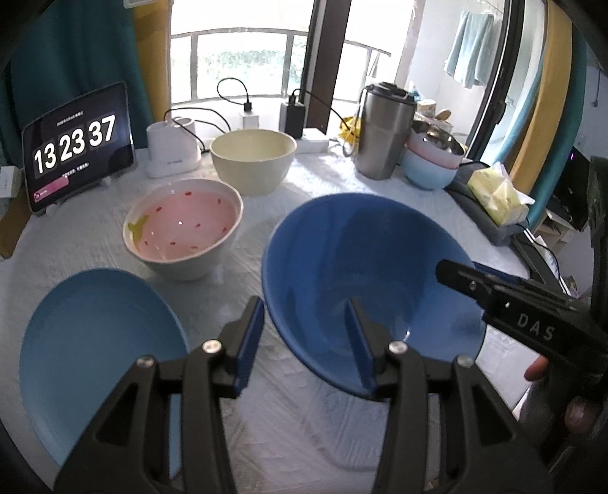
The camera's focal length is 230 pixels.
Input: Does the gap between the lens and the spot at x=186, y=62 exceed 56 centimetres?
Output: yes
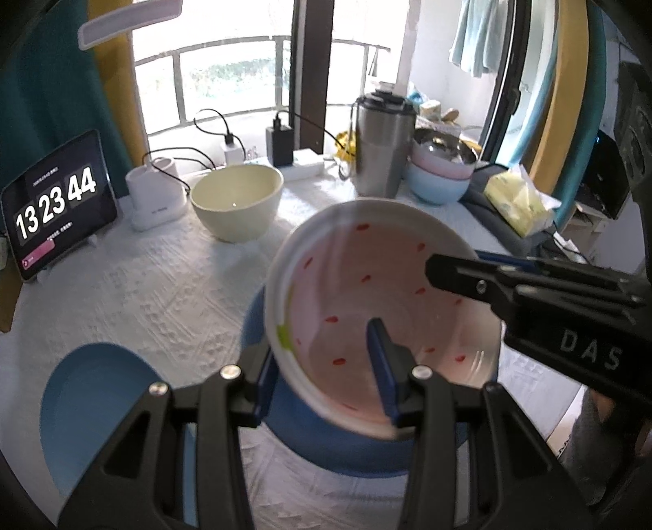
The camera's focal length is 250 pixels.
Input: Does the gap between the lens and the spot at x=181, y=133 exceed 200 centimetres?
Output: no
